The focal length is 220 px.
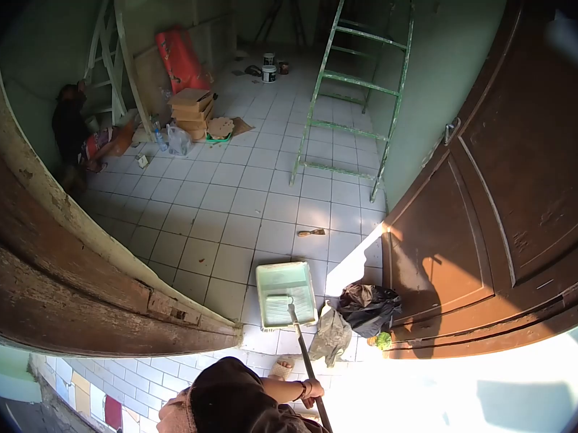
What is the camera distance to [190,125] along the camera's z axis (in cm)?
158.3

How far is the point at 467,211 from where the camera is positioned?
1.962 feet

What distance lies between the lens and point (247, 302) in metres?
1.111

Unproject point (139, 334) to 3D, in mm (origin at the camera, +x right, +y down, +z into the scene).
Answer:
(-160, 125, 172)

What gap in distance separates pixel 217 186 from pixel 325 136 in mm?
1046

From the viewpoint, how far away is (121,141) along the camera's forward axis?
151.5cm

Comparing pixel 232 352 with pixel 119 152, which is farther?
pixel 119 152

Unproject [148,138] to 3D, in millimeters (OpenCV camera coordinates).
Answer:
(-1260, -707, 1618)

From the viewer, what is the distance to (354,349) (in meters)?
1.023

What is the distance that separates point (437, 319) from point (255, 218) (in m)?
1.133

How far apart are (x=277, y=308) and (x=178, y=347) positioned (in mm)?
852

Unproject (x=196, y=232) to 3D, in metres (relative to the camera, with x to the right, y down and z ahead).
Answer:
(-0.566, 0.097, 1.280)

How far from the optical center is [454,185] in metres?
0.698

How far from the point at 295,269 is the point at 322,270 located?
0.518ft

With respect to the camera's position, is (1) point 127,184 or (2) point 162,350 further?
(1) point 127,184

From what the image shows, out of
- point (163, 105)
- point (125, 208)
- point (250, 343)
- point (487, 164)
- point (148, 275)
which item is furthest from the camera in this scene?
point (163, 105)

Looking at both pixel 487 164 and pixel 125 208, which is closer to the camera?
pixel 487 164

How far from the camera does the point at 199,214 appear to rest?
4.463 feet

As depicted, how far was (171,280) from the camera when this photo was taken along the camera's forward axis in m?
1.101

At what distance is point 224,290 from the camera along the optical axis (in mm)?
1115

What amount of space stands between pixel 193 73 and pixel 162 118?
18.47 inches

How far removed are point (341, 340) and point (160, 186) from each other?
5.113 feet

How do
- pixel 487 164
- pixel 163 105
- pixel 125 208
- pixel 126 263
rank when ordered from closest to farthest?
pixel 126 263, pixel 487 164, pixel 125 208, pixel 163 105
